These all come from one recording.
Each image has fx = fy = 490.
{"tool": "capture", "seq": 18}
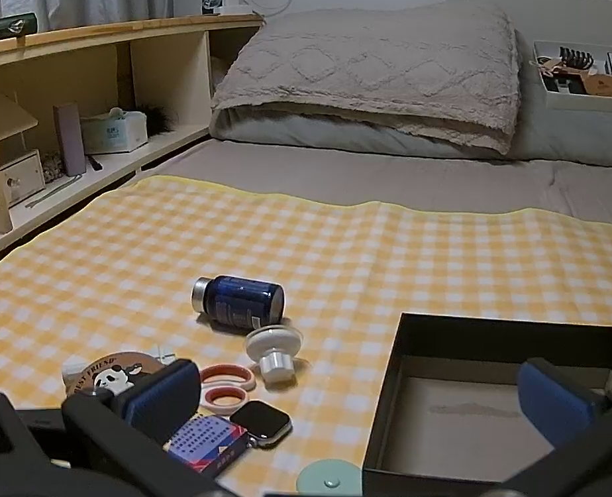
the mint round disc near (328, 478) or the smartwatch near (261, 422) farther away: the smartwatch
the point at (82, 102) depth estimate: 42 in
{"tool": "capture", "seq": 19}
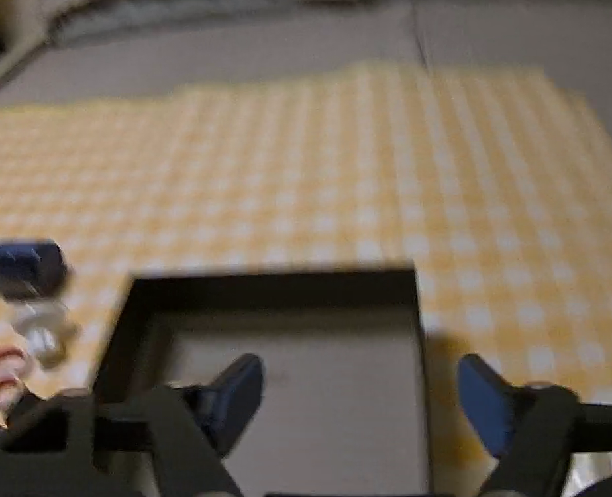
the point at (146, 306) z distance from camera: 14 in
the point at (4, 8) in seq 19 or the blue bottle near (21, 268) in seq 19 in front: the blue bottle near (21, 268) in seq 19
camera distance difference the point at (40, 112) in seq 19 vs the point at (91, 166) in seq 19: 5 in
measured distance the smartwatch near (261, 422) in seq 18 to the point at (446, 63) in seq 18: 35 in
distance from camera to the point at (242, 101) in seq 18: 44 in
